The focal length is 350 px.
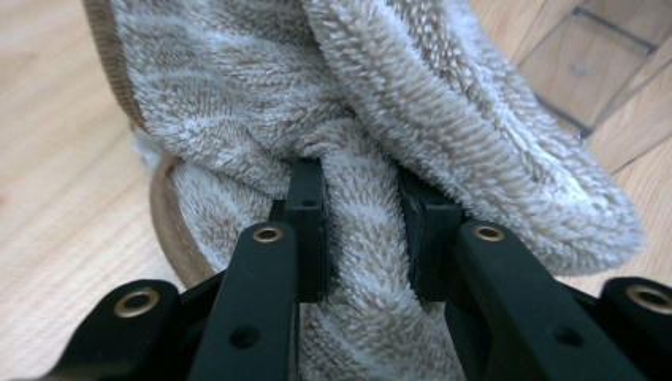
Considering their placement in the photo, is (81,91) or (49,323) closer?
(49,323)

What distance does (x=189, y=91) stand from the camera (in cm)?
9.9

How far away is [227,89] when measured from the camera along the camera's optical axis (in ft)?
0.32

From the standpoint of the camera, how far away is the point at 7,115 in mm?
148

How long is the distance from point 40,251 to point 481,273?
0.14 metres

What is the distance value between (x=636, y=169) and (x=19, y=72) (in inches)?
11.21

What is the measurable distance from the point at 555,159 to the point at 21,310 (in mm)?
166

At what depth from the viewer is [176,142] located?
100 mm

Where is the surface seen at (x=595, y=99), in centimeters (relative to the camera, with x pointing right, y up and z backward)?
(12.9, 4.6, -17.0)

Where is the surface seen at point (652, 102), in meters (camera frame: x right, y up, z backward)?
(0.158, 0.044, -0.171)

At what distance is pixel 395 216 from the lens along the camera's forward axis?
0.09m

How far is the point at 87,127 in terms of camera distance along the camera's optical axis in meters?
0.15

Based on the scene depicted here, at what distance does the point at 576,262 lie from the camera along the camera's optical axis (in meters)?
0.08

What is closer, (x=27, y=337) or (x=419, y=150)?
(x=419, y=150)

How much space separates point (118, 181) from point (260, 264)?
0.10 m

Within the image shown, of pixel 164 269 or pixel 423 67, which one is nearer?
pixel 423 67

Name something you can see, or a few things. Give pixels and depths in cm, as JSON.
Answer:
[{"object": "towel", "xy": [381, 102], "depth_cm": 8.3}]

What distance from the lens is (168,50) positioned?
95 millimetres
